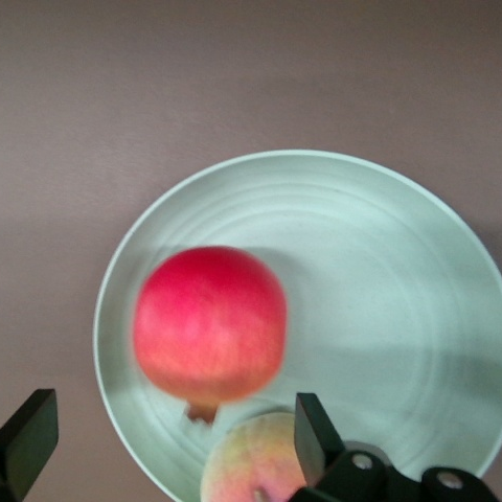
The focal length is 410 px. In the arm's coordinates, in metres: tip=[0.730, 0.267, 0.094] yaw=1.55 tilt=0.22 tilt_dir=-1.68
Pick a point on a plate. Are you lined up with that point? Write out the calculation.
Plate: pixel (392, 283)
Going straight down, the gripper lands at: (192, 380)
Offset right in the image ≈ 0.099 m
Offset up in the image ≈ 0.035 m
Image right, in the arm's axes = (cos(yaw), sin(yaw)) = (cos(1.55), sin(1.55)) = (0.021, 1.000)
Image up, in the arm's axes = (-sin(yaw), cos(yaw)) = (-1.000, 0.021)
Move = offset right · image right + offset up · image up = 0.099 · (0.021, 1.000) + 0.035 · (-1.000, 0.021) = (-0.033, 0.100) m
Goal = tip + move = (0.730, 0.267) + (-0.033, 0.100) = (0.697, 0.367) m
Distance to move = √((-0.033)² + 0.100²) = 0.105 m
Lined up (within 0.02 m)? 0.105 ≥ 0.02, so no
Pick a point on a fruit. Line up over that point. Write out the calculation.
Fruit: pixel (209, 323)
Going straight down, the gripper lands at: (192, 380)
Offset right in the image ≈ 0.008 m
Offset up in the image ≈ 0.027 m
Image right, in the arm's axes = (cos(yaw), sin(yaw)) = (cos(1.55), sin(1.55)) = (0.021, 1.000)
Image up, in the arm's axes = (-sin(yaw), cos(yaw)) = (-1.000, 0.021)
Move = offset right · image right + offset up · image up = 0.008 · (0.021, 1.000) + 0.027 · (-1.000, 0.021) = (-0.027, 0.009) m
Goal = tip + move = (0.730, 0.267) + (-0.027, 0.009) = (0.703, 0.276) m
Distance to move = √((-0.027)² + 0.009²) = 0.028 m
Lined up before moving (within 0.02 m)? 0.028 ≥ 0.02, so no
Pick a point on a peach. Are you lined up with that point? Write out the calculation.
Peach: pixel (261, 464)
Going straight down, the gripper lands at: (192, 380)
Offset right in the image ≈ 0.031 m
Offset up in the image ≈ -0.047 m
Image right, in the arm's axes = (cos(yaw), sin(yaw)) = (cos(1.55), sin(1.55)) = (0.021, 1.000)
Image up, in the arm's axes = (-sin(yaw), cos(yaw)) = (-1.000, 0.021)
Move = offset right · image right + offset up · image up = 0.031 · (0.021, 1.000) + (-0.047) · (-1.000, 0.021) = (0.048, 0.030) m
Goal = tip + move = (0.730, 0.267) + (0.048, 0.030) = (0.778, 0.297) m
Distance to move = √(0.048² + 0.030²) = 0.057 m
Lined up (within 0.02 m)? 0.057 ≥ 0.02, so no
